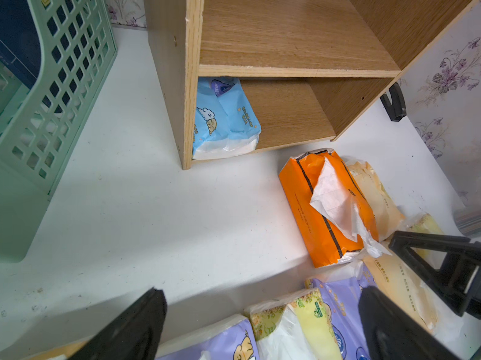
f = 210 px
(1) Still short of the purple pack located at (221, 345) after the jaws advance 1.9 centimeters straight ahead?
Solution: Yes
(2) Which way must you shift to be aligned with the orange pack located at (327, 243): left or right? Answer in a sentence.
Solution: The orange pack located at (327, 243) is positioned to the gripper's right.
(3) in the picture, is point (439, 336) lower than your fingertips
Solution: Yes.
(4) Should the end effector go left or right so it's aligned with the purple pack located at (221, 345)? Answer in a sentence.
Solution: Compared with the jaws, the purple pack located at (221, 345) is off to the left.
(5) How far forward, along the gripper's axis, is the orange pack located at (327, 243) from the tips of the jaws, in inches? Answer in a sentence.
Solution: Ignoring sideways offset, the orange pack located at (327, 243) is ahead of the fingertips along the tool axis by 6.3 inches.
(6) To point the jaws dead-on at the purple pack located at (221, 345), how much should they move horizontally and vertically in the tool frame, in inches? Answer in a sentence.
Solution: The sideways and vertical offset from the gripper's axis to the purple pack located at (221, 345) is 1.6 inches to the left and 5.1 inches down.
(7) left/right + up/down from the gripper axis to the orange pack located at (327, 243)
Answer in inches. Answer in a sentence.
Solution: The sideways and vertical offset from the gripper's axis to the orange pack located at (327, 243) is 3.6 inches to the right and 4.7 inches down.
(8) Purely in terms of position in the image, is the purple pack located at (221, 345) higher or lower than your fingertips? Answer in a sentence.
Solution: In the image, the purple pack located at (221, 345) appears lower than the fingertips.
